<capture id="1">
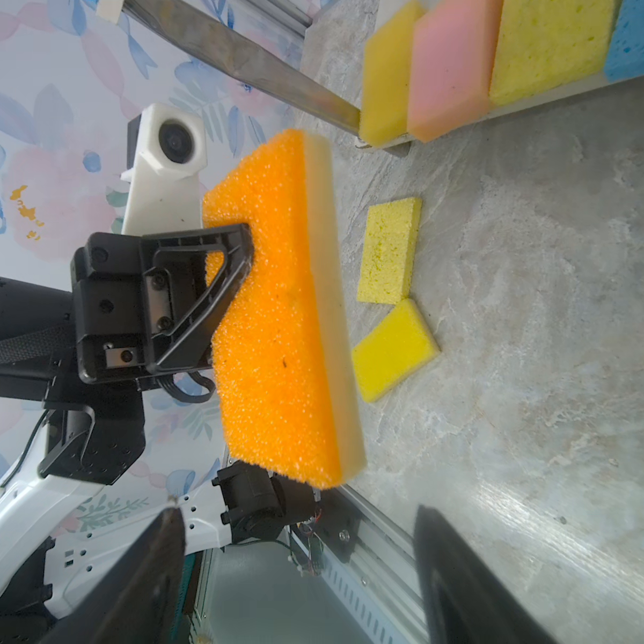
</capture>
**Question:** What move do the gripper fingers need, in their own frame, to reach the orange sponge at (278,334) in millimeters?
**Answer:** left: 6, then up: 23, then forward: 57

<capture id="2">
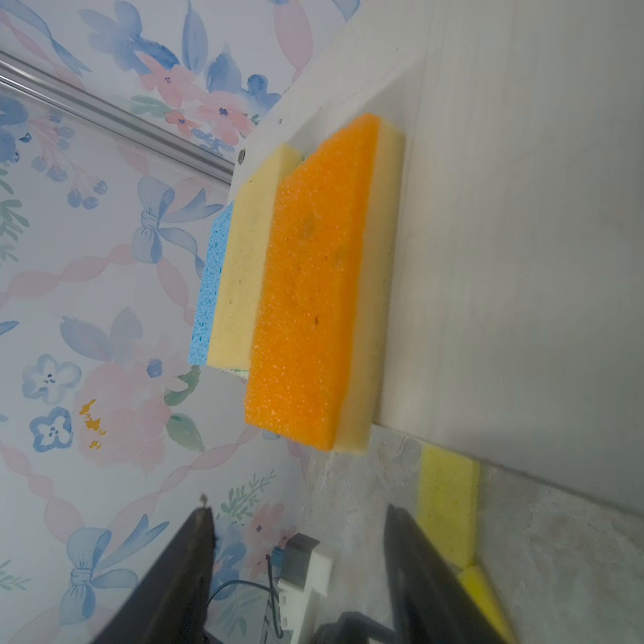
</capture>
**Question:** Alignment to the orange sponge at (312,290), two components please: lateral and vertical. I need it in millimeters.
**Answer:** right: 7, then up: 36

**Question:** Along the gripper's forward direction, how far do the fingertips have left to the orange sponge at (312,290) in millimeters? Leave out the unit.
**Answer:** 66

